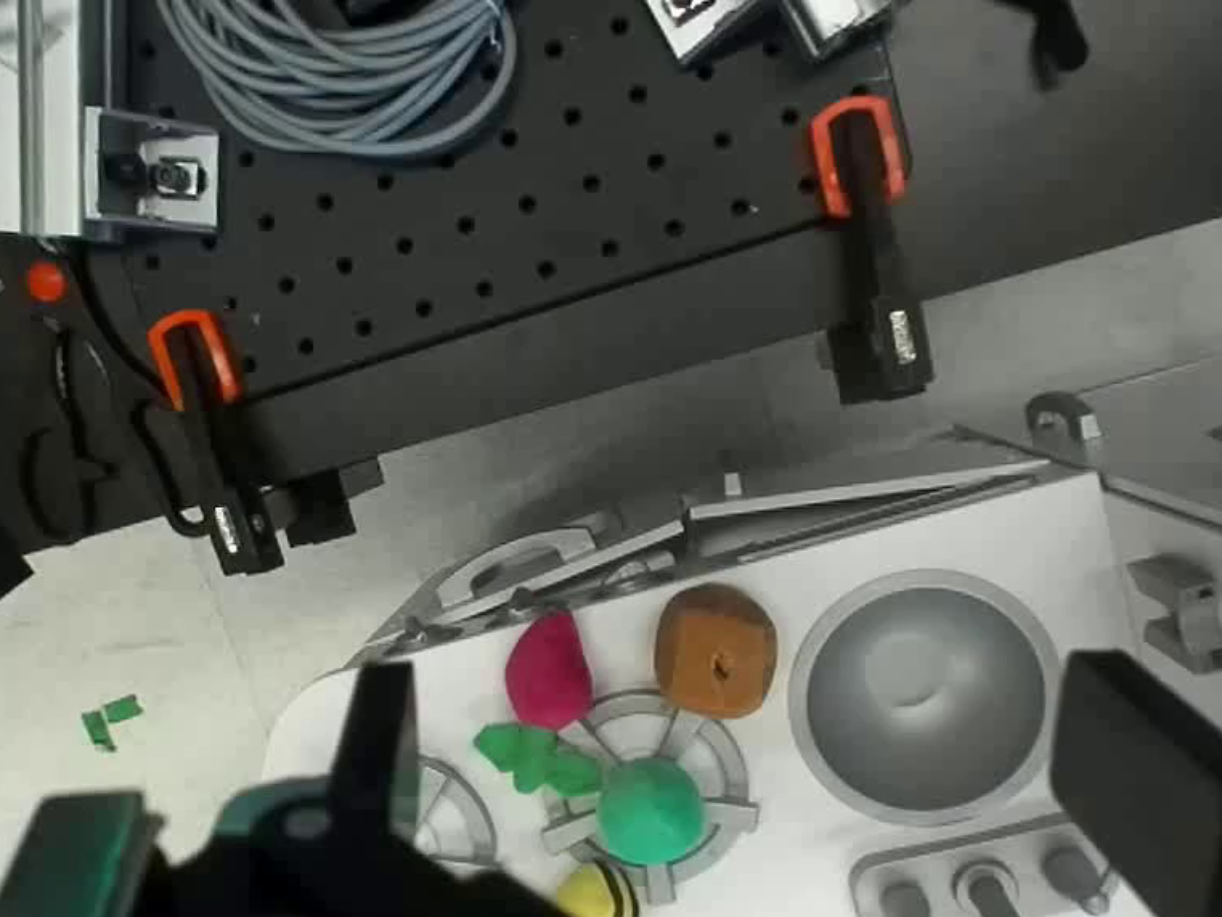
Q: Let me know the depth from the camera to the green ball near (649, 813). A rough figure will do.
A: 71 cm.
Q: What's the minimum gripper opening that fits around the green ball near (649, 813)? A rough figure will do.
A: 6 cm.
